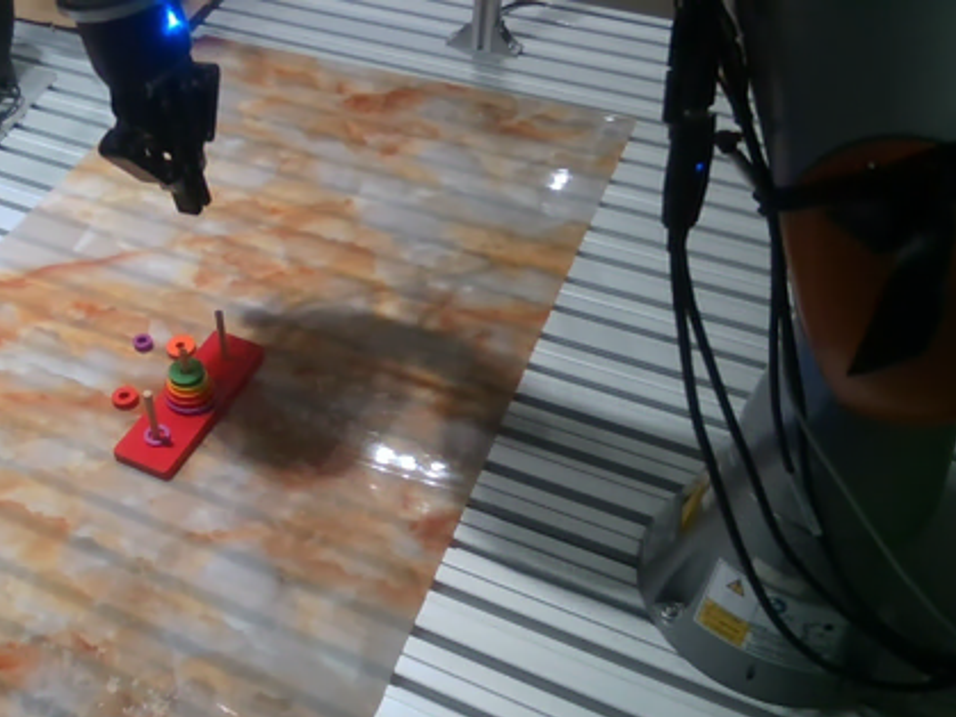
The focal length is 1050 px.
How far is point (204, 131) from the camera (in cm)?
81.3
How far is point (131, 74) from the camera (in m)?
0.720
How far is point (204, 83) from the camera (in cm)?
80.4
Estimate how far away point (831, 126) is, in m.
0.468
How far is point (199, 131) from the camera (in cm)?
80.0
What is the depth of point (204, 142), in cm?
80.8
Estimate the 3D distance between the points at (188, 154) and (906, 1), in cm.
51.7
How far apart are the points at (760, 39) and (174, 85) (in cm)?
42.5
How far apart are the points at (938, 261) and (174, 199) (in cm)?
53.1
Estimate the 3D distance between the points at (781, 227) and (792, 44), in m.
0.086
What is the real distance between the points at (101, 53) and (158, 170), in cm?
9.1
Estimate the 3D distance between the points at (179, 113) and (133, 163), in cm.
6.1
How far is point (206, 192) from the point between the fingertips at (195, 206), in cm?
1.5
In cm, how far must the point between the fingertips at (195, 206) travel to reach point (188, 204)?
2.0
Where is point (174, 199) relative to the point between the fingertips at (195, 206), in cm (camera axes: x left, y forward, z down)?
1.3, -2.7, 0.0
